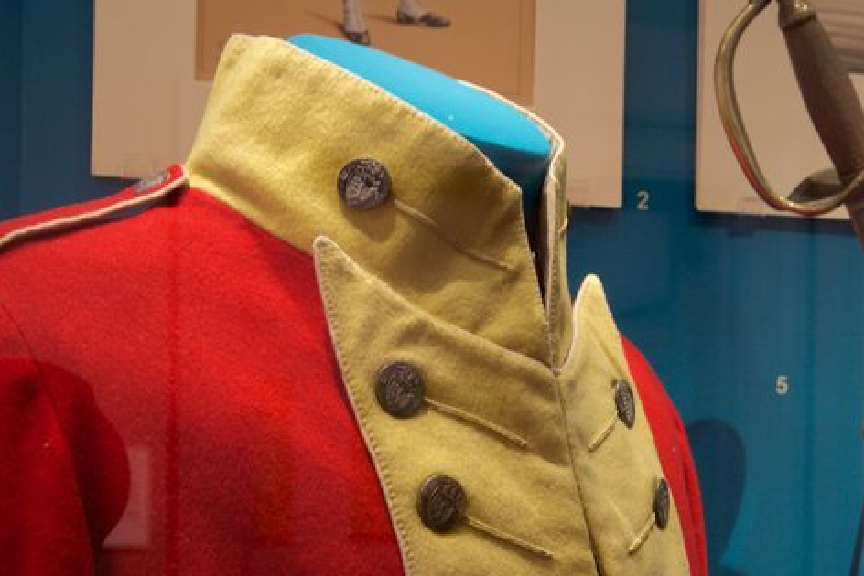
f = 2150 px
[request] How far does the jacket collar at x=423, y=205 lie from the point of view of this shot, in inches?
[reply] 30.9 in, roughly.
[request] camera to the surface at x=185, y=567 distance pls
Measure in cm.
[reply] 75.2 cm from the camera.
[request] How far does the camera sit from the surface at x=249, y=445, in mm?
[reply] 755 mm from the camera.
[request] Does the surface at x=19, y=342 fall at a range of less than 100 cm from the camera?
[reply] Yes.
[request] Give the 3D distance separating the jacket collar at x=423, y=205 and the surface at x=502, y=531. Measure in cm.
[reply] Around 12.3 cm, point to point.
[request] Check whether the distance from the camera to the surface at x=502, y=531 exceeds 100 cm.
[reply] No.
